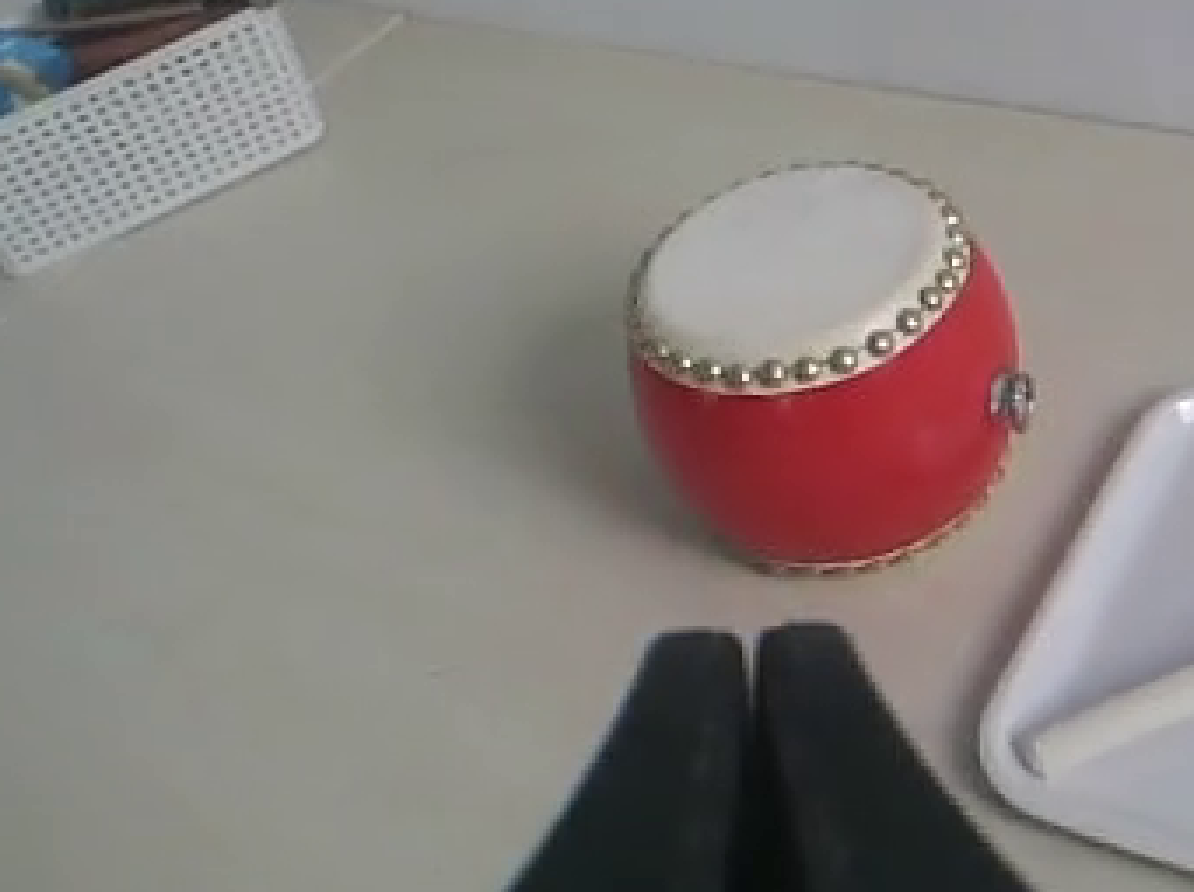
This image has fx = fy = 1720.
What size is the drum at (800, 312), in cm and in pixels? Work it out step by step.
Actual span: about 15.0 cm
Edges: (737, 185), (918, 548)
Apparent span = sqrt((918 - 737)^2 + (548 - 185)^2) = 406 px
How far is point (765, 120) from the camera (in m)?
0.91
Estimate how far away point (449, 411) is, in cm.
78.5
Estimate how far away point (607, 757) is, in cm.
9.7
